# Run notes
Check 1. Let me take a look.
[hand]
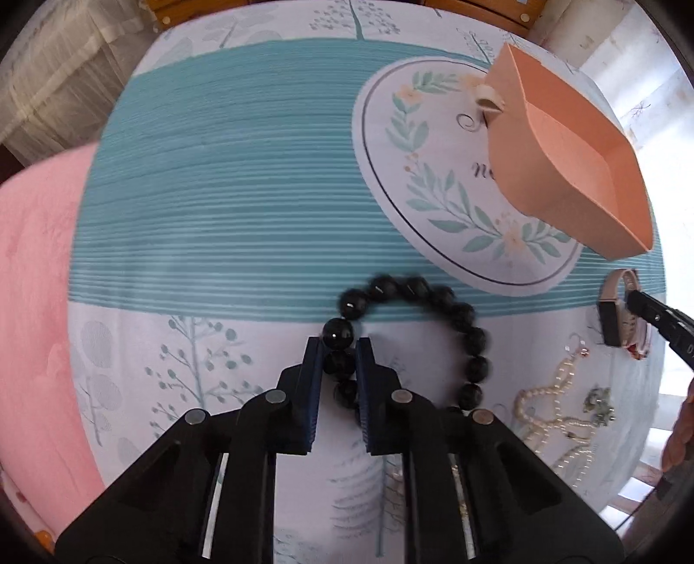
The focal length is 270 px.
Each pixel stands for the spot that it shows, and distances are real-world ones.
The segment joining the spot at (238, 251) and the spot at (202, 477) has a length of 11.4 centimetres.
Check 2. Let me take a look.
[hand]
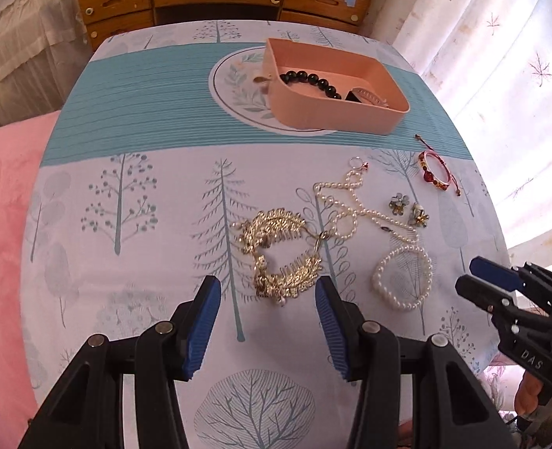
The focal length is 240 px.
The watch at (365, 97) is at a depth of 29.4 centimetres.
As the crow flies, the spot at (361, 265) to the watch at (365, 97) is 23.7 centimetres.
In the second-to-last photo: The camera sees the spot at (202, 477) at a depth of 4.7 centimetres.
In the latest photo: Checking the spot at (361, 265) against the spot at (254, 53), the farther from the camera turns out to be the spot at (254, 53).
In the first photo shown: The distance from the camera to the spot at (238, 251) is 13.9 centimetres.
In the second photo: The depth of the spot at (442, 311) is 21.5 centimetres.
